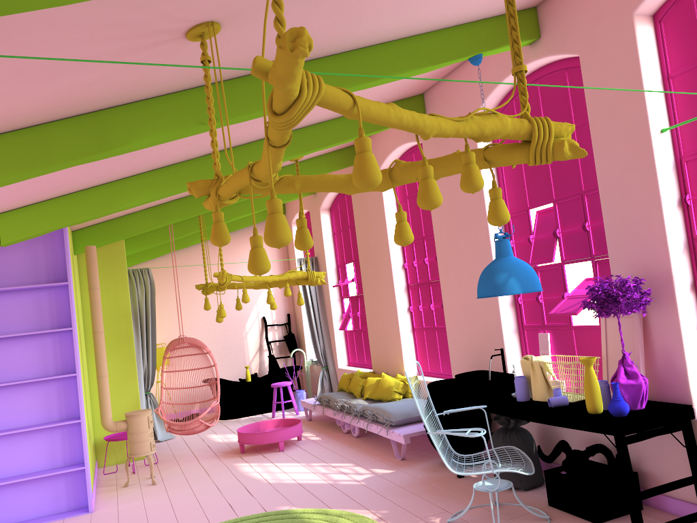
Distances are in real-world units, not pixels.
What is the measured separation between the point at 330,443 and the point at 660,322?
4750mm

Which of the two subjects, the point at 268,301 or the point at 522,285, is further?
the point at 268,301

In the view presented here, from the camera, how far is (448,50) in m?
4.83

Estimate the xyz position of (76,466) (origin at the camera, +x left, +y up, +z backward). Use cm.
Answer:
(279, -203, -619)

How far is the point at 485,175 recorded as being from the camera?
6189mm

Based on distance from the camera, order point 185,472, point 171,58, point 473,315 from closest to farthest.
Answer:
point 171,58 < point 473,315 < point 185,472

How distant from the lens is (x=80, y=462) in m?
6.30

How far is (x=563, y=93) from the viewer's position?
17.4ft

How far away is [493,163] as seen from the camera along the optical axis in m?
2.75

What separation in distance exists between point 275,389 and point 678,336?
7.30 meters

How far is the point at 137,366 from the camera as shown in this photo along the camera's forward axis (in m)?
9.60

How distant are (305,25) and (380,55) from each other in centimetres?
104

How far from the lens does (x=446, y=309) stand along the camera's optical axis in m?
7.04

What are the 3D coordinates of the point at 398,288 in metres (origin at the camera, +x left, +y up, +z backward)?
(-0.69, -0.27, -8.28)

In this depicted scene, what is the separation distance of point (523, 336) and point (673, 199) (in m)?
2.23

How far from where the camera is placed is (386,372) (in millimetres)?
8737

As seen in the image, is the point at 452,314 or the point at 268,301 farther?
the point at 268,301

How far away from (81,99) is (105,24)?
877 millimetres

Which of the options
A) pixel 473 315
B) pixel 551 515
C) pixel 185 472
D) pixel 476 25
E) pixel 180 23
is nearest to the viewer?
pixel 180 23

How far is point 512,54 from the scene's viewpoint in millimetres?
2707

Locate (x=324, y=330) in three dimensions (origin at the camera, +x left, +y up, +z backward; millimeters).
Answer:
(434, -1116, -10840)

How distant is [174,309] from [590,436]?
8.70m

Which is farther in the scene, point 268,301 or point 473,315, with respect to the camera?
point 268,301
